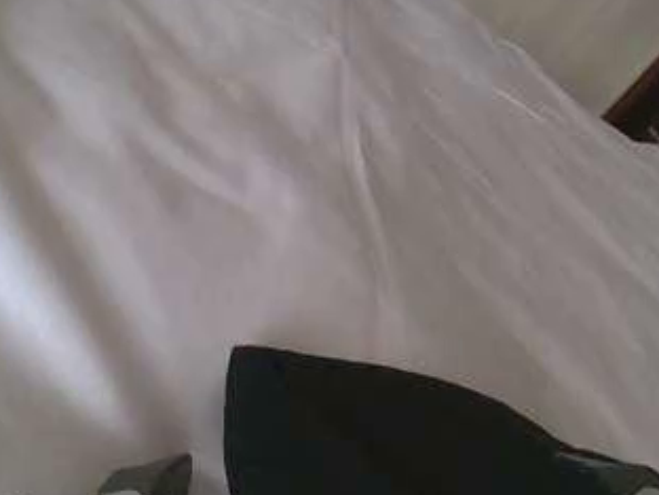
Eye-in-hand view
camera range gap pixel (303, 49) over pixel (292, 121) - 0.094 metres
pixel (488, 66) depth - 0.878 metres
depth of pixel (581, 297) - 0.503 metres
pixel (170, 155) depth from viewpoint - 0.304 metres
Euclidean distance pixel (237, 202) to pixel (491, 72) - 0.595 metres
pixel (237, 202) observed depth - 0.303 metres
